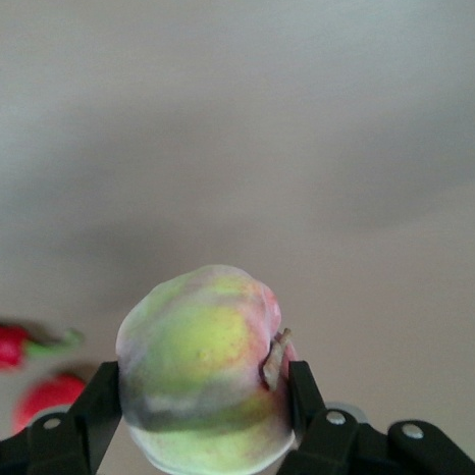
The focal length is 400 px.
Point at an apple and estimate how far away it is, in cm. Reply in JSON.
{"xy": [204, 355], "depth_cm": 12.9}
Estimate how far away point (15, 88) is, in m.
0.30
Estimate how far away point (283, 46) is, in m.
0.29
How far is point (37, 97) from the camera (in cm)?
30.5
